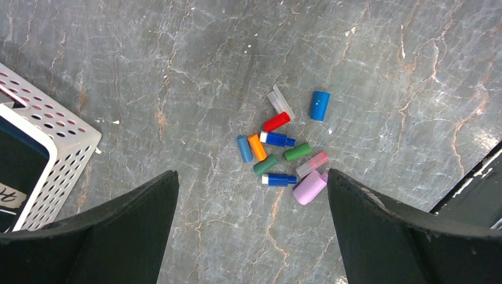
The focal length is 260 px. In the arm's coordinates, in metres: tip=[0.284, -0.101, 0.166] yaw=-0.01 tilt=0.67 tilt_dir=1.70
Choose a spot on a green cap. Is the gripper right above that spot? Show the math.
Green cap: pixel (300, 151)
Spot straight below the gripper: (266, 131)
Gap right in the image ≈ 0.038 m
Gap up in the image ≈ -0.024 m
Image right, in the arm's axes = (cos(yaw), sin(yaw)) = (cos(-0.01), sin(-0.01)) = (1.000, -0.010)
Image up, in the arm's axes = (-sin(yaw), cos(yaw)) = (0.010, 1.000)
Move = gap right × image right + gap up × image up = 0.038 × (1.000, -0.010) + (-0.024) × (0.010, 1.000) = (0.038, -0.024) m
Goal = tip + move = (0.284, -0.101) + (0.038, -0.024) = (0.322, -0.125) m
Distance to move = √(0.038² + (-0.024)²) = 0.045 m
Lined up (within 0.02 m)? 0.045 ≥ 0.02, so no
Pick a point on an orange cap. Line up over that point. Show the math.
Orange cap: pixel (253, 139)
Spot straight below the gripper: (266, 131)
Gap right in the image ≈ -0.015 m
Gap up in the image ≈ -0.009 m
Image right, in the arm's axes = (cos(yaw), sin(yaw)) = (cos(-0.01), sin(-0.01)) = (1.000, -0.010)
Image up, in the arm's axes = (-sin(yaw), cos(yaw)) = (0.010, 1.000)
Move = gap right × image right + gap up × image up = -0.015 × (1.000, -0.010) + (-0.009) × (0.010, 1.000) = (-0.015, -0.009) m
Goal = tip + move = (0.284, -0.101) + (-0.015, -0.009) = (0.269, -0.110) m
Distance to move = √((-0.015)² + (-0.009)²) = 0.017 m
Lined up before the move (within 0.02 m)? 0.017 < 0.02, so yes
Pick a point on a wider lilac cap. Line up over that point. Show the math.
Wider lilac cap: pixel (314, 183)
Spot straight below the gripper: (266, 131)
Gap right in the image ≈ 0.055 m
Gap up in the image ≈ -0.058 m
Image right, in the arm's axes = (cos(yaw), sin(yaw)) = (cos(-0.01), sin(-0.01)) = (1.000, -0.010)
Image up, in the arm's axes = (-sin(yaw), cos(yaw)) = (0.010, 1.000)
Move = gap right × image right + gap up × image up = 0.055 × (1.000, -0.010) + (-0.058) × (0.010, 1.000) = (0.054, -0.059) m
Goal = tip + move = (0.284, -0.101) + (0.054, -0.059) = (0.338, -0.160) m
Distance to move = √(0.054² + (-0.059)²) = 0.080 m
Lined up before the move (within 0.02 m)? 0.080 ≥ 0.02, so no
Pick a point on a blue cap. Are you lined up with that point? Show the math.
Blue cap: pixel (321, 96)
Spot straight below the gripper: (266, 131)
Gap right in the image ≈ 0.059 m
Gap up in the image ≈ 0.039 m
Image right, in the arm's axes = (cos(yaw), sin(yaw)) = (cos(-0.01), sin(-0.01)) = (1.000, -0.010)
Image up, in the arm's axes = (-sin(yaw), cos(yaw)) = (0.010, 1.000)
Move = gap right × image right + gap up × image up = 0.059 × (1.000, -0.010) + 0.039 × (0.010, 1.000) = (0.059, 0.038) m
Goal = tip + move = (0.284, -0.101) + (0.059, 0.038) = (0.343, -0.063) m
Distance to move = √(0.059² + 0.038²) = 0.070 m
Lined up (within 0.02 m)? 0.070 ≥ 0.02, so no
